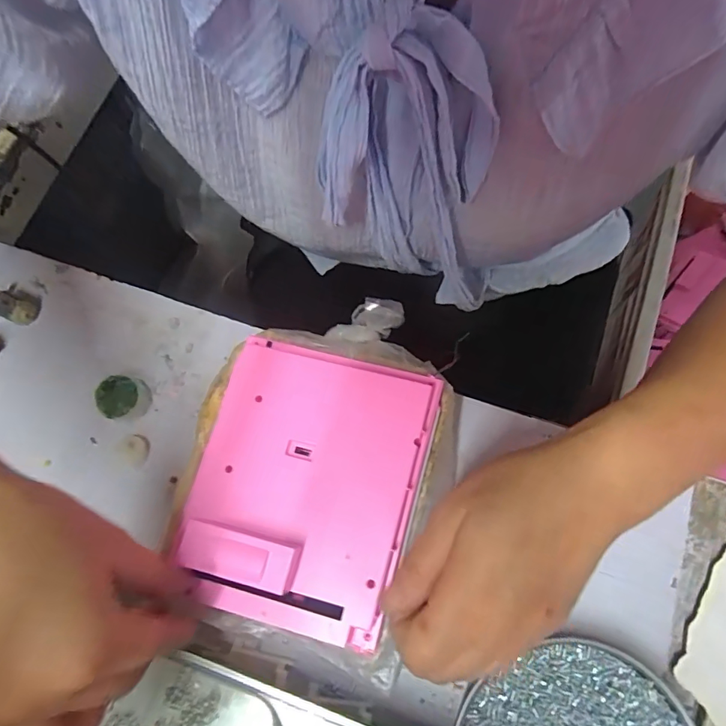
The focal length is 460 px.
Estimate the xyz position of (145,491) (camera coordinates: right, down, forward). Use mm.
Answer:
(-151, 92, 325)

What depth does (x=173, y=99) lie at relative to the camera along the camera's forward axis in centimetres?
24.1

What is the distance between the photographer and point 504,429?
32.0 centimetres

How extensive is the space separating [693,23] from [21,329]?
45.8cm

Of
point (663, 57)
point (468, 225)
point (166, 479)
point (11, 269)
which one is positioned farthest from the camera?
point (11, 269)

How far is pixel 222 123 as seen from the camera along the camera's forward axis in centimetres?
25.8

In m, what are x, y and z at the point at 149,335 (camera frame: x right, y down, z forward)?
(-0.164, -0.018, 0.373)

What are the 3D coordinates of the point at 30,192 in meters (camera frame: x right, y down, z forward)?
(-0.298, -0.149, 0.456)

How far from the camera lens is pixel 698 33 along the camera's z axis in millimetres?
180

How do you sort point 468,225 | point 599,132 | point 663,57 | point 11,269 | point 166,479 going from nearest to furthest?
point 663,57, point 599,132, point 468,225, point 166,479, point 11,269

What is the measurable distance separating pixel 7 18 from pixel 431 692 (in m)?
0.391

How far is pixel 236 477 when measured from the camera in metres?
0.265

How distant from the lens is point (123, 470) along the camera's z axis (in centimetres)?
33.1

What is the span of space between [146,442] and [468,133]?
28.7 centimetres

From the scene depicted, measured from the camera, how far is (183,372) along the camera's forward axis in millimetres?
357

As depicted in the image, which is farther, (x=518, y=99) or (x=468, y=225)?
(x=468, y=225)

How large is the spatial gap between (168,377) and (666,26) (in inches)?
13.49

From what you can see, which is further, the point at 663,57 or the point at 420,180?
the point at 420,180

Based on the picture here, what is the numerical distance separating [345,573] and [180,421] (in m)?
0.176

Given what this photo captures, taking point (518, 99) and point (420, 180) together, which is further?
point (420, 180)

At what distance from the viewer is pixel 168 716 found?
10.55 inches

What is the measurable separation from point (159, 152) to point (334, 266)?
1.854 ft

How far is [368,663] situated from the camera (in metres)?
0.244
